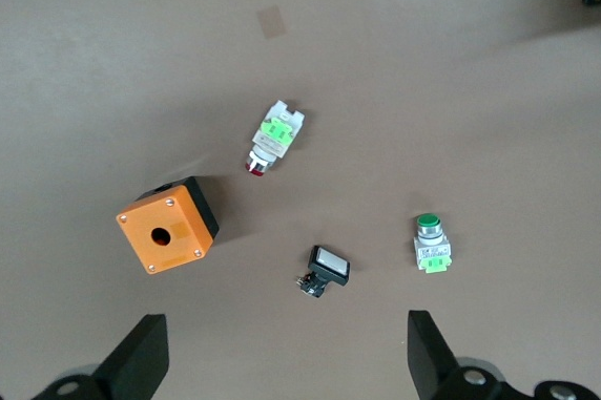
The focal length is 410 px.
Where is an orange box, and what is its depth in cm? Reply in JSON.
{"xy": [169, 226], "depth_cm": 43.0}
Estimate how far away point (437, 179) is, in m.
0.464
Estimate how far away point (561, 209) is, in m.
0.470
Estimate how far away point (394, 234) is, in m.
0.489
